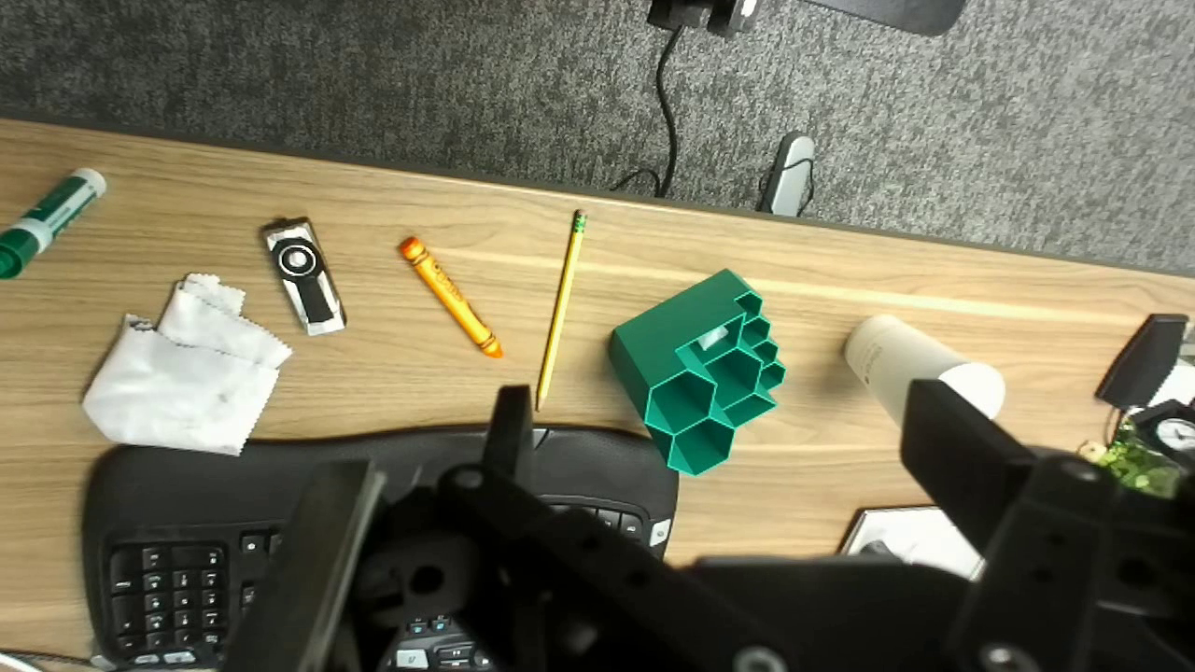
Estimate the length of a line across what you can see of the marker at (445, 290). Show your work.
True size ≈ 11.2 cm
Edges: (405, 241), (500, 357)
Size in the image = √((500 − 405)² + (357 − 241)²) = 150 px
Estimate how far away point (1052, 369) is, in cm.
69.0
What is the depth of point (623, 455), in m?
0.58
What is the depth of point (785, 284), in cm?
55.6
